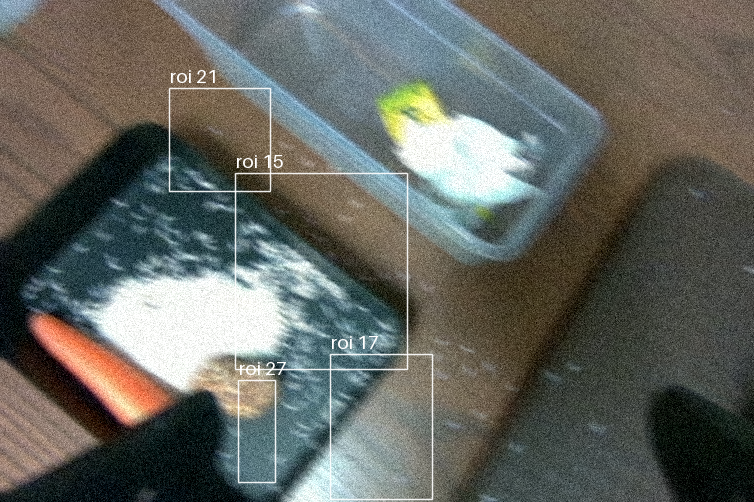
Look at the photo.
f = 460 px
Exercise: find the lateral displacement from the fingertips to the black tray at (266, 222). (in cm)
13.5 left

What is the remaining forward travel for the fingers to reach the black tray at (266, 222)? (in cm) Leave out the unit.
26.2

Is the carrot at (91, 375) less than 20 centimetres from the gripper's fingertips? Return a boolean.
false

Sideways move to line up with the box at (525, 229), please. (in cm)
5.8 right

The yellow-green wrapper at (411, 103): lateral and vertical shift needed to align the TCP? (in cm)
2.2 left; 1.8 up

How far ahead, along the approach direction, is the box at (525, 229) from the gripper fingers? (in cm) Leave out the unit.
20.2

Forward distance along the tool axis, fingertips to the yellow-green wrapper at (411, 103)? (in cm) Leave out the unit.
31.6

